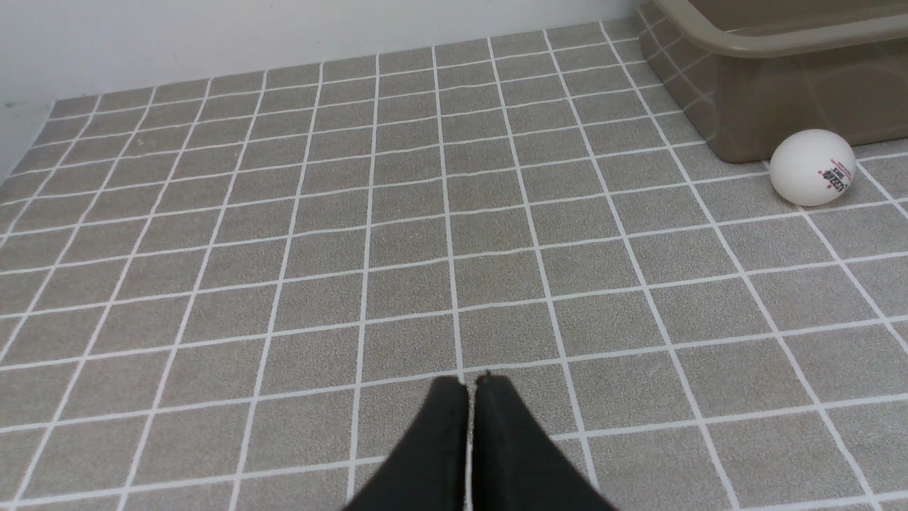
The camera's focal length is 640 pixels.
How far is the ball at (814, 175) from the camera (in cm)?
34.5
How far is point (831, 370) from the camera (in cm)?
27.5
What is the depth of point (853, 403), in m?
0.263
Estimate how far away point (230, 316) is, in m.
0.326
